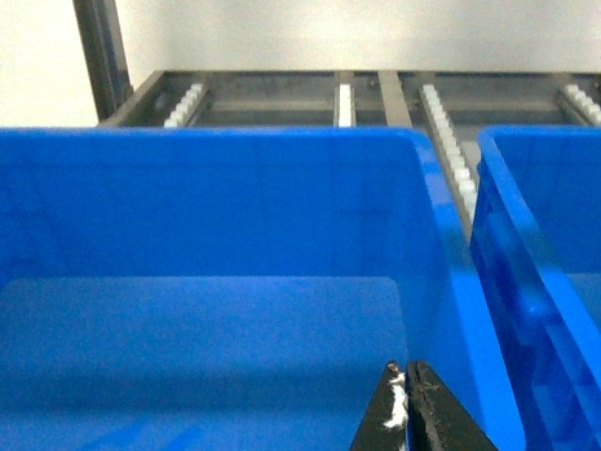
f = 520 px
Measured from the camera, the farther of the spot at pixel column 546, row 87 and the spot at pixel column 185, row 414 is the spot at pixel column 546, row 87.
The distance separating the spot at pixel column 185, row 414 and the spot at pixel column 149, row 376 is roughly 2.1 in.
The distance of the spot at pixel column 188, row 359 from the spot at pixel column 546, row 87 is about 36.0 in.
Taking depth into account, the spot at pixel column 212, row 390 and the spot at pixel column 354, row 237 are 7.3 in apart.
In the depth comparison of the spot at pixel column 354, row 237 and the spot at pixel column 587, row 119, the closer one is the spot at pixel column 354, row 237.
